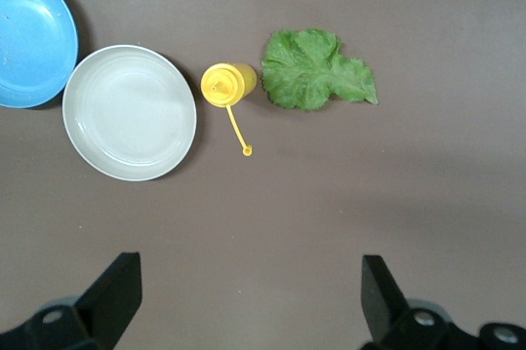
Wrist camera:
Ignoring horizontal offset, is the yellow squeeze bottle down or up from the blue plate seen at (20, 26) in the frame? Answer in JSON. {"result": "down"}
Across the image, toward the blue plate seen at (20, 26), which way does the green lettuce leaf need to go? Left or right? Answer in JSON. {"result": "left"}
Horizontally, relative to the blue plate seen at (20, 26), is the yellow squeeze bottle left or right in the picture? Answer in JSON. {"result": "right"}
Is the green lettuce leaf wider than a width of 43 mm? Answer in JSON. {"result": true}
